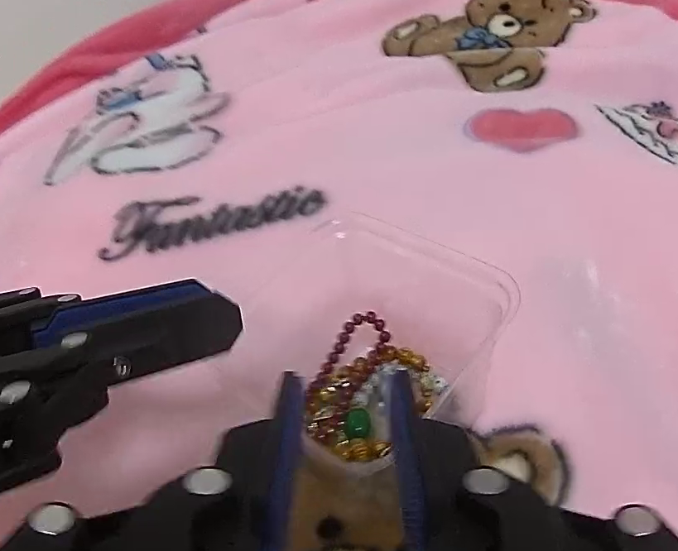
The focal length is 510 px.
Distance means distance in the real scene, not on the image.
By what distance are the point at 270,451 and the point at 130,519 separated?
30 mm

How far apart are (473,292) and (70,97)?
53.8 cm

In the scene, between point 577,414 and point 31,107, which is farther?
point 31,107

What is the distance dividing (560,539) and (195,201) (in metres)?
0.333

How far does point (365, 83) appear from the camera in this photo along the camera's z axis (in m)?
0.435

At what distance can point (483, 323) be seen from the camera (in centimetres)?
24.9

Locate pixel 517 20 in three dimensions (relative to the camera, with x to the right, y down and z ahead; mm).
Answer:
(187, -266, 462)

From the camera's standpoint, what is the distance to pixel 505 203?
0.297 m

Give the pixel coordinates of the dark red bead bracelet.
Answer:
[357, 338]

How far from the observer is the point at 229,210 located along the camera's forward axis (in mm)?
340

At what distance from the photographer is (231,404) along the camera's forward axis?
245 mm

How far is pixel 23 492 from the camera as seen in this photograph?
21.8 centimetres

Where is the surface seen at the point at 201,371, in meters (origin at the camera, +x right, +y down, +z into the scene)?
(-0.073, 0.051, 0.263)

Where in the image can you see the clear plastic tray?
(479, 283)

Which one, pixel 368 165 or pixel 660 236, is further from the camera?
pixel 368 165

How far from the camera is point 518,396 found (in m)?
0.218

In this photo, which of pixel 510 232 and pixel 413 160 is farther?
pixel 413 160

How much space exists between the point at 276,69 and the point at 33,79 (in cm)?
38.7

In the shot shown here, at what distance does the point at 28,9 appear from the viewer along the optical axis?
671 mm
